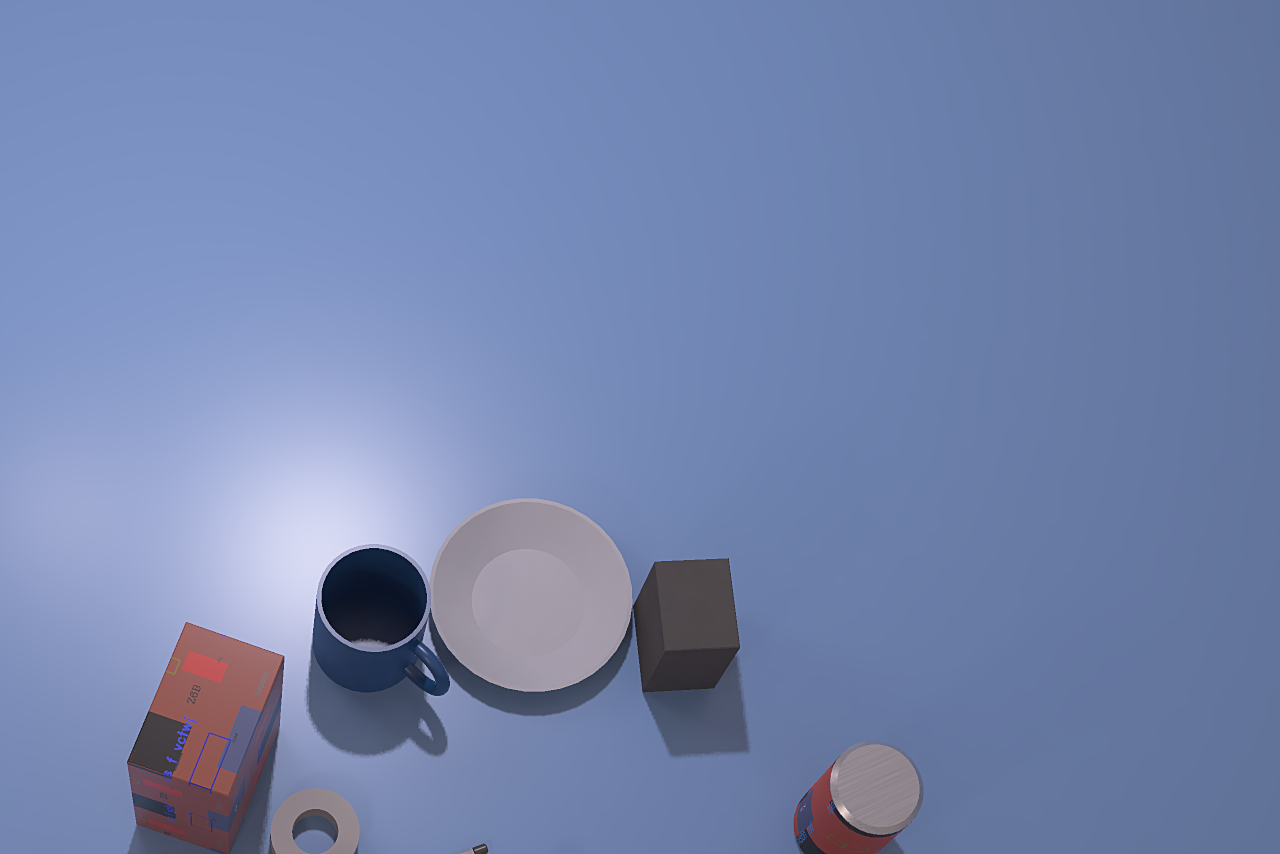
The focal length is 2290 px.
(1) distance from camera to the mug at (x=375, y=616)? (Unit: m)
Solution: Approximately 1.68m.
(2) What's the depth of the can at (x=859, y=801) in this frame? (Unit: m)
Solution: Approximately 1.56m.
(3) If I'm looking through this camera, how far away is the plate at (x=530, y=595)? (Unit: m)
Solution: Approximately 1.71m.
(4) What's the distance to the box at (x=206, y=738) from the camera position? (Unit: m)
Solution: Approximately 1.46m.
(5) How distant is the box at (x=206, y=738) from the can at (x=859, y=801)? (Unit: m)
Solution: Approximately 0.44m.
(6) What distance separates the surface at (x=533, y=218) from the camera? (Unit: m)
Solution: Approximately 1.84m.
(7) which is nearer, the surface at (x=478, y=99) or the surface at (x=409, y=656)
Solution: The surface at (x=409, y=656).
